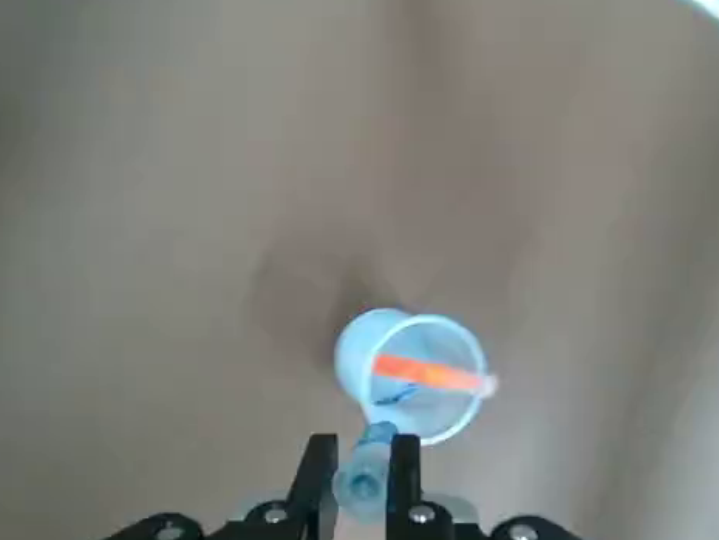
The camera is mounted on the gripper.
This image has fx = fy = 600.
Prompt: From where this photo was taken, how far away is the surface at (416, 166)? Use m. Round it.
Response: 0.51

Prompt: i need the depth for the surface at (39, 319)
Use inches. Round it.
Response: 17

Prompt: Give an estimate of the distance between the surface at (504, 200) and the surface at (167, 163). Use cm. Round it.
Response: 28

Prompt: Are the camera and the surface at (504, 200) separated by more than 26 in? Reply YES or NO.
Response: NO

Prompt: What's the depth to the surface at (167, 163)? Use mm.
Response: 457

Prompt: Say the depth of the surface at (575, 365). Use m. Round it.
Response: 0.56

